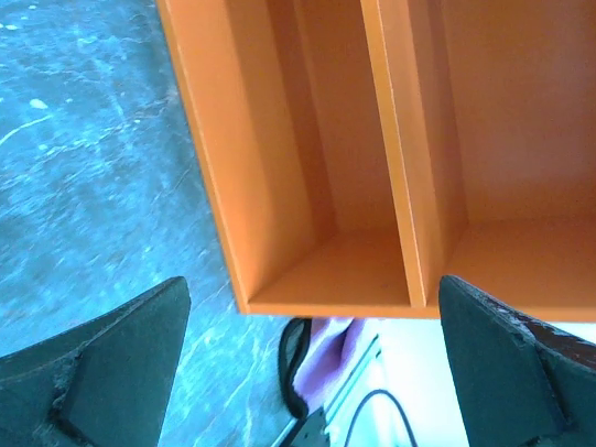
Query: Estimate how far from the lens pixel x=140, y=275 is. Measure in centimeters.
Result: 33.4 centimeters
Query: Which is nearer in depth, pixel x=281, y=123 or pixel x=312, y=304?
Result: Pixel x=312, y=304
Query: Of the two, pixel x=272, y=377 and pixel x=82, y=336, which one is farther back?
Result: Pixel x=272, y=377
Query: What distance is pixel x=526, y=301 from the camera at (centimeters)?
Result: 30.6 centimeters
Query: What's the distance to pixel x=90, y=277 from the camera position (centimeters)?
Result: 29.9 centimeters
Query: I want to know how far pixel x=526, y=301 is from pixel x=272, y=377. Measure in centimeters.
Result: 27.7 centimeters
